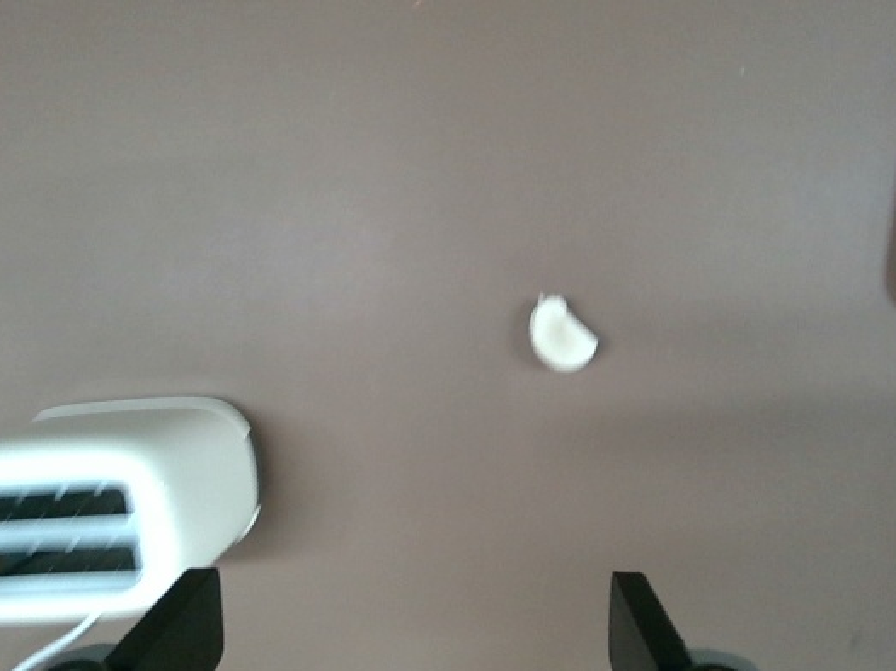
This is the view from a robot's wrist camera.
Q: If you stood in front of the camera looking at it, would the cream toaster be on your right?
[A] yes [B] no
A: A
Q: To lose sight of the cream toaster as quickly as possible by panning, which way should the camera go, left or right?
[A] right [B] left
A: A
